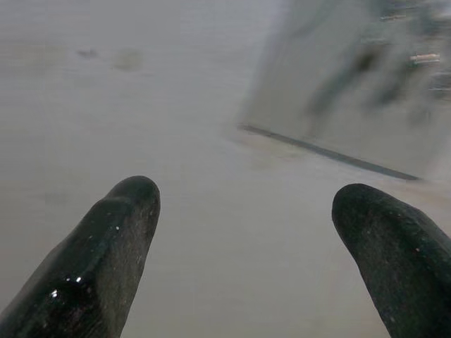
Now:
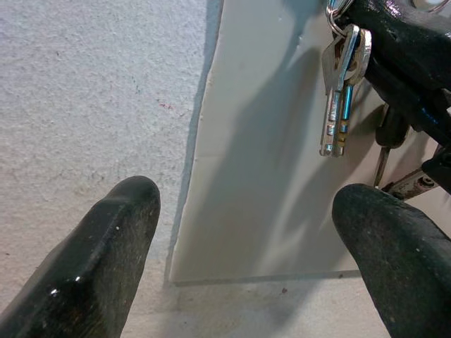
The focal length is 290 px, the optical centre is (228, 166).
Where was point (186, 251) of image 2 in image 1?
[240, 112]
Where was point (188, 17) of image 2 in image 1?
out of view
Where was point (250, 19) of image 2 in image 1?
out of view
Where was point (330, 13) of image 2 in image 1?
out of view
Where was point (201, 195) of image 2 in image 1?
[253, 80]
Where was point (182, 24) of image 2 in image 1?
out of view
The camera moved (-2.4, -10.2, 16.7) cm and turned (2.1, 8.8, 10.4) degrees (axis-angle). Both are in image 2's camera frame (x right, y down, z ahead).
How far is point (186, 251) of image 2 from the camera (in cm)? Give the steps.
In image 1: (240, 112)
Lens distortion: small
With the camera's turn undone = (240, 112) rotated by (-2.1, -8.8, -10.4) degrees = (187, 125)
Shift in y = 125 − 251 = -126 px
Pixels from centre = 125 − 166 = -41 px
Depth = (focal length × move down − pixels from centre × move ahead) / shift = (290 × (-10.2) − (-41) × 16.7) / (-126) = (-2958 − (-684.7)) / (-126) = -2273.3 / (-126) = 18.0 cm
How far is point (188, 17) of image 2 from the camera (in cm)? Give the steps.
In image 1: out of view, so can't triangulate
Depth by eye ≈ 13.2 cm
